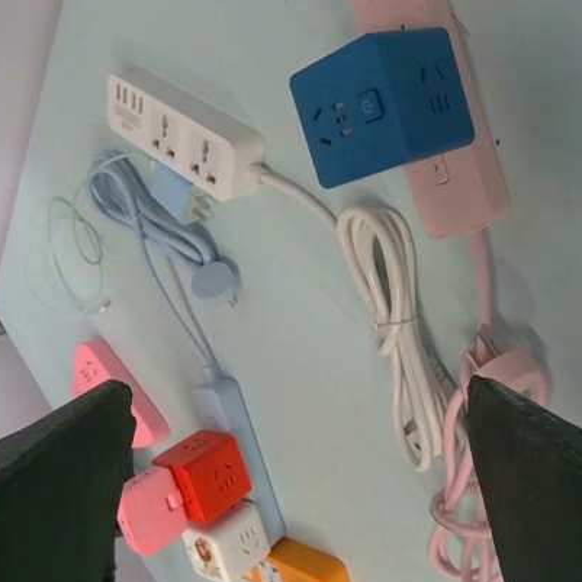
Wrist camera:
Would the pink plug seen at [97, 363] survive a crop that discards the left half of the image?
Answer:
no
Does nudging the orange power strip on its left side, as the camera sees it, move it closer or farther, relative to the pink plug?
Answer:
farther
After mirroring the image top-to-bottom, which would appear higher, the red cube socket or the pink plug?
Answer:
the red cube socket
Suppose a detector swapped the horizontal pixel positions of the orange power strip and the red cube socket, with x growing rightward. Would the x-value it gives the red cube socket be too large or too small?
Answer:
too large
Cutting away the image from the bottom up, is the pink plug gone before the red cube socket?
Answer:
no
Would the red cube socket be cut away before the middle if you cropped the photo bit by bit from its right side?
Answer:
no
